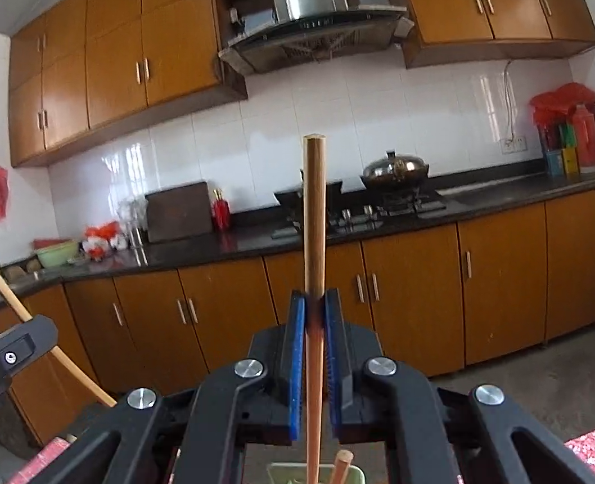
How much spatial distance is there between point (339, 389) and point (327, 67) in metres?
1.884

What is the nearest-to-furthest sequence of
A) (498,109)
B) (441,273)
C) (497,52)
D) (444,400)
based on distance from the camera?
(444,400)
(441,273)
(497,52)
(498,109)

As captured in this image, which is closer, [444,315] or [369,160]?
[444,315]

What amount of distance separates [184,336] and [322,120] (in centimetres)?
127.5

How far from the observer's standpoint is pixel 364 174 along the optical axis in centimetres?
148.8

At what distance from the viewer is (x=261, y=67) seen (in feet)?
5.350

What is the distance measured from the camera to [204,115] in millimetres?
1829

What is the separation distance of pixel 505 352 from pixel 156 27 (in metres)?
2.286

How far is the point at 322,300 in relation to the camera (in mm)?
118

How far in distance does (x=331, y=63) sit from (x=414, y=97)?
48.1 centimetres

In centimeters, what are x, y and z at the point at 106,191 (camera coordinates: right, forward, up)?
(-126.0, 201.7, 30.8)

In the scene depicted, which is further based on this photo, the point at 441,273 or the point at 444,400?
the point at 441,273

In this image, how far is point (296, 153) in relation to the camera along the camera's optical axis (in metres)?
1.799

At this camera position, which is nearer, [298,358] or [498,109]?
[298,358]

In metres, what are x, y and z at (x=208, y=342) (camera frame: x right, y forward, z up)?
(-0.390, 1.454, -0.444)

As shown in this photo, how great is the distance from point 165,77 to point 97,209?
109.2 cm

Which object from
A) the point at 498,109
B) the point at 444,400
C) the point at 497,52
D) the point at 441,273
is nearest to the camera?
the point at 444,400

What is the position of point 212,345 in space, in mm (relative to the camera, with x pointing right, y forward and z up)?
(-373, 1455, -459)

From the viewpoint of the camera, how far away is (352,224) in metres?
1.359

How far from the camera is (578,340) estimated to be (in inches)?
48.28

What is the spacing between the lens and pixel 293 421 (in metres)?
0.069

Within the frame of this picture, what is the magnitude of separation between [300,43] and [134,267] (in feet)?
4.132

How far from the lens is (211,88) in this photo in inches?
57.38
